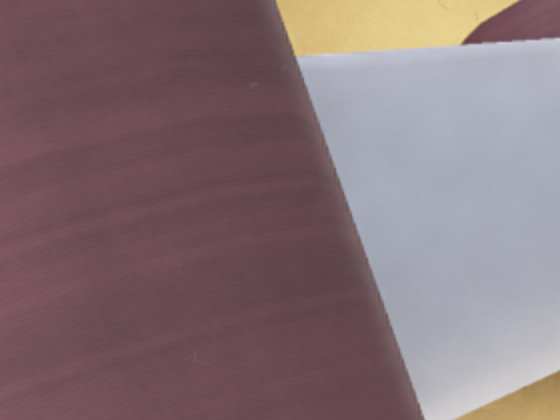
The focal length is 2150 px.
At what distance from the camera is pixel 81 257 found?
8.55 inches

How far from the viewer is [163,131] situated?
22.5 cm

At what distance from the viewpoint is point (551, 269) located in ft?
1.058

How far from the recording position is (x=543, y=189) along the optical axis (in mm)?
322

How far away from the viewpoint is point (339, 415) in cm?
22.7
